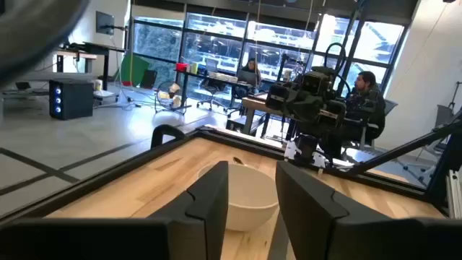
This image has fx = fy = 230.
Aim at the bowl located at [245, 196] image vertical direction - Down.
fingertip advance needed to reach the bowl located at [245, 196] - 0.297 meters.
